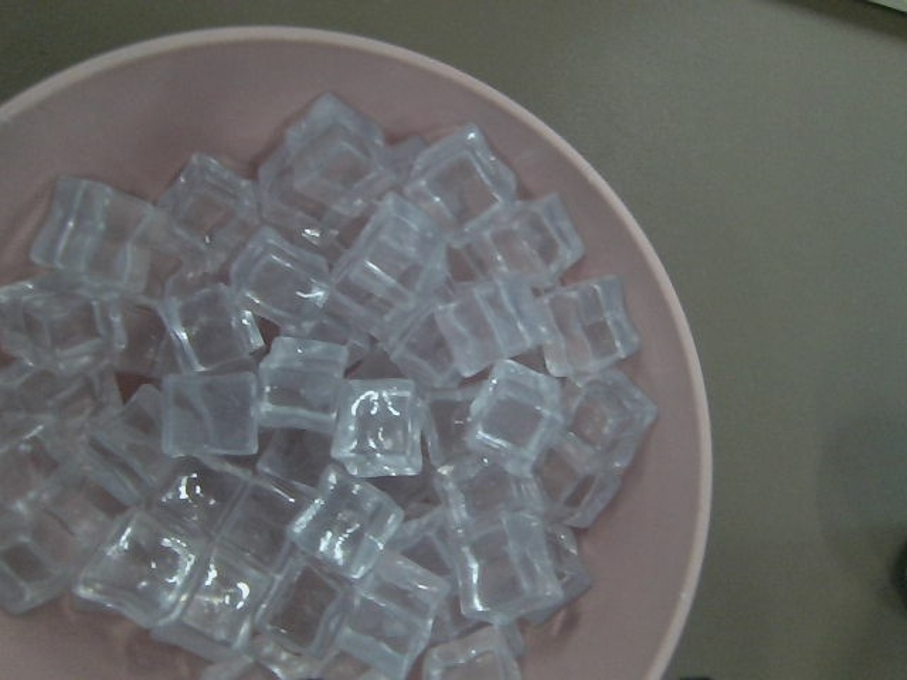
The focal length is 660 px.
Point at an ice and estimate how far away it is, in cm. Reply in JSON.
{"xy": [209, 410], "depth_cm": 18.7}
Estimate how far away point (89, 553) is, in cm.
18.2
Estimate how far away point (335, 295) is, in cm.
19.6
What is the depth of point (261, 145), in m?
0.188
